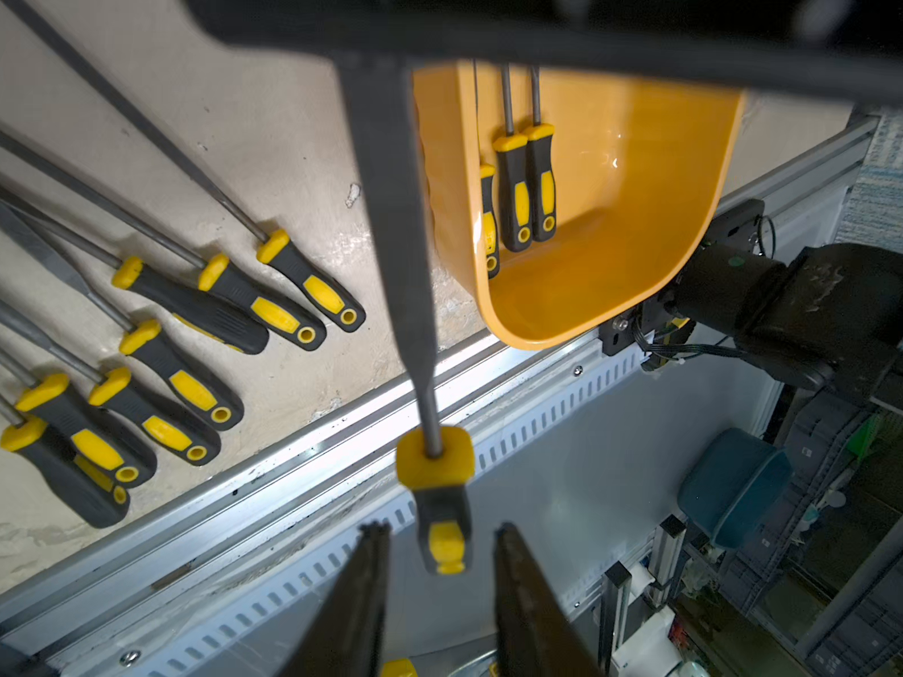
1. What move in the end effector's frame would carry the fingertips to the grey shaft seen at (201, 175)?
0.094 m to the left, then 0.070 m up, then 0.094 m forward
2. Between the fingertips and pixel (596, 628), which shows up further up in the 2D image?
The fingertips
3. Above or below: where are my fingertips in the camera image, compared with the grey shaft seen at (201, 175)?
Below
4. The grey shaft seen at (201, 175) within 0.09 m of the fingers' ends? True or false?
False
